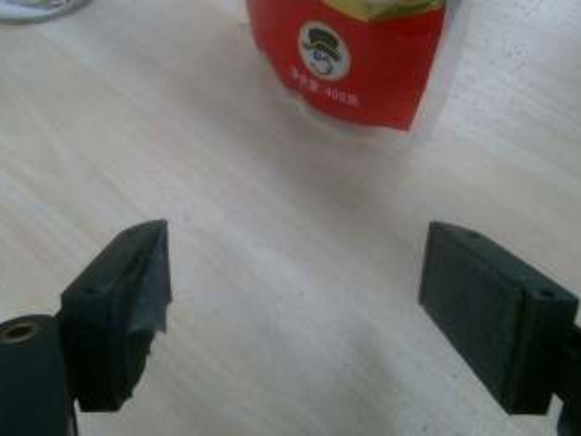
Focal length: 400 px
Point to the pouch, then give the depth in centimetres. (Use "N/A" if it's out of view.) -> (362, 55), 13.5 cm
